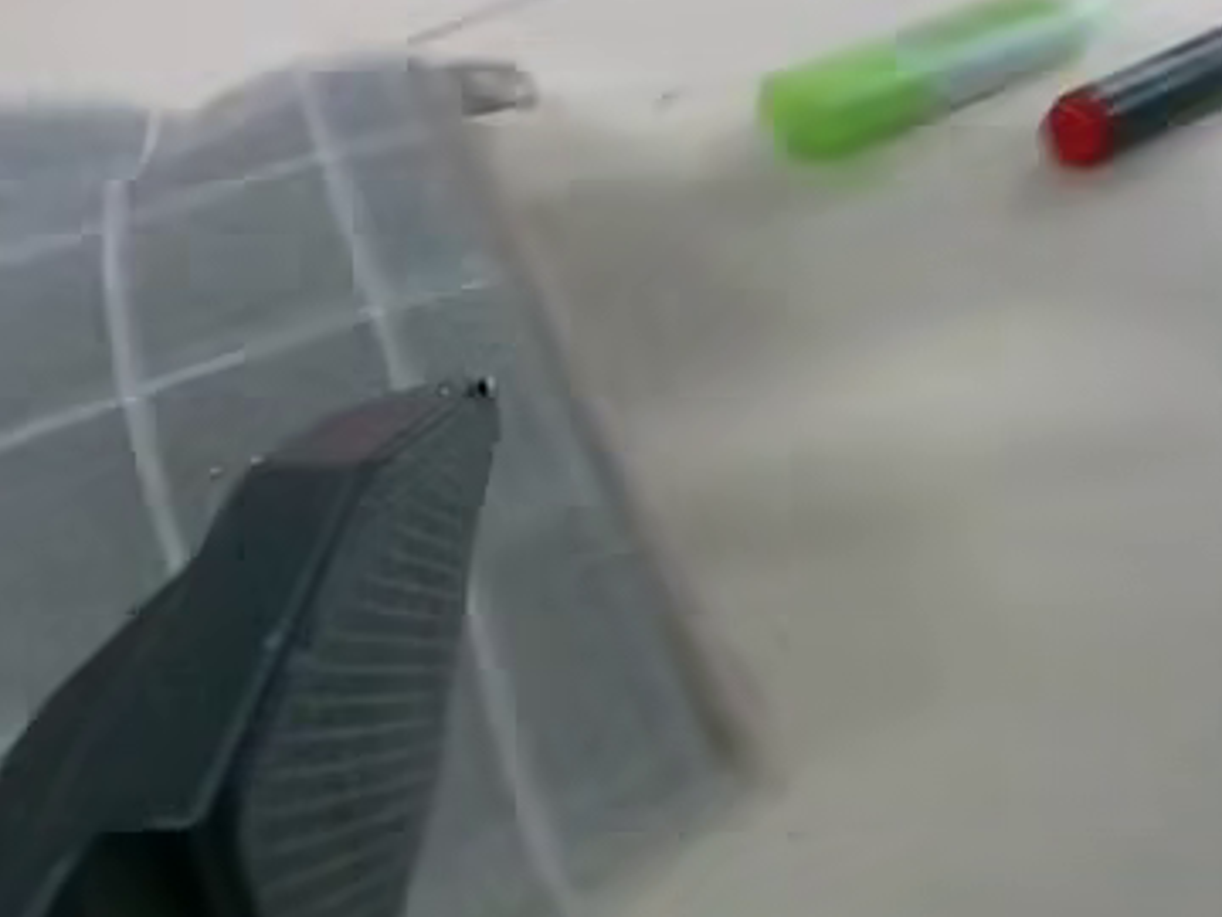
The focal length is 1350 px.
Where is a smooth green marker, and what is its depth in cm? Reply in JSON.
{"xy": [843, 103], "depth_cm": 31.8}
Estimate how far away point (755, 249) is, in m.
0.286
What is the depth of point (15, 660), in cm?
15.7
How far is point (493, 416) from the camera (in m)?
0.105
